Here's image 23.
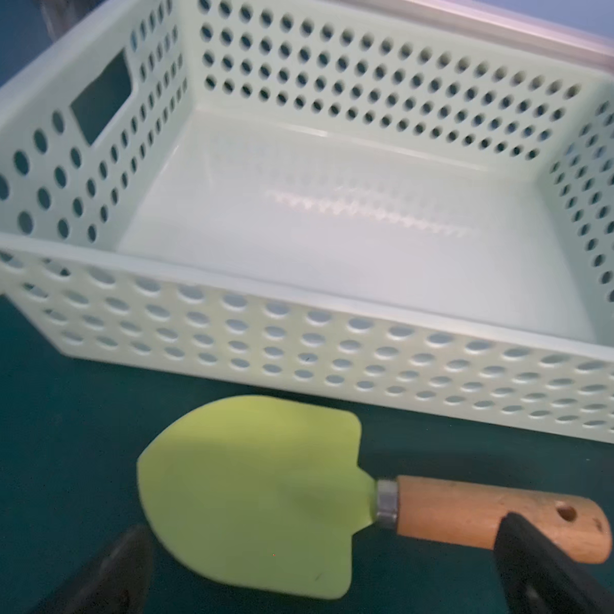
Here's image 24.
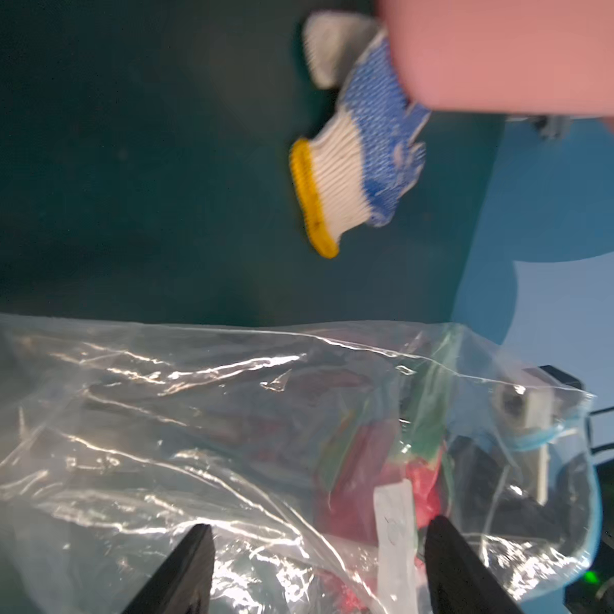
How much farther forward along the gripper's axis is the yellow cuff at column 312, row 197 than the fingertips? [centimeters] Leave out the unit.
15.6

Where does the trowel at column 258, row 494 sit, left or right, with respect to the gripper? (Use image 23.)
left

